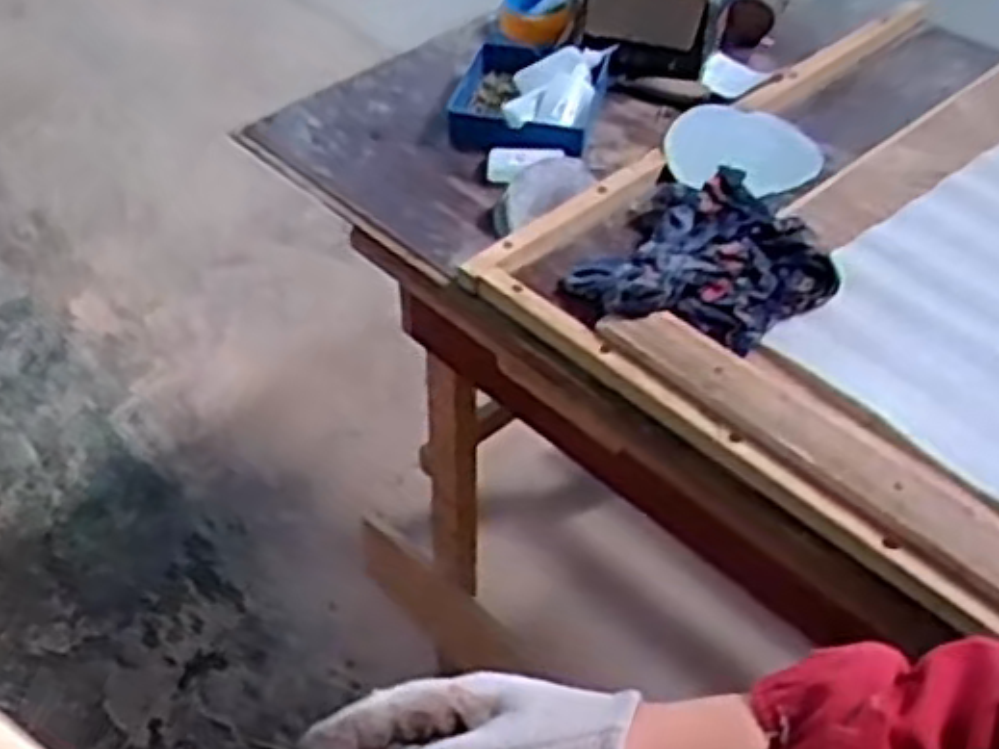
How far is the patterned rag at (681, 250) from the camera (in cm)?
102.1
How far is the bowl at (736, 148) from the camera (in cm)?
114.9
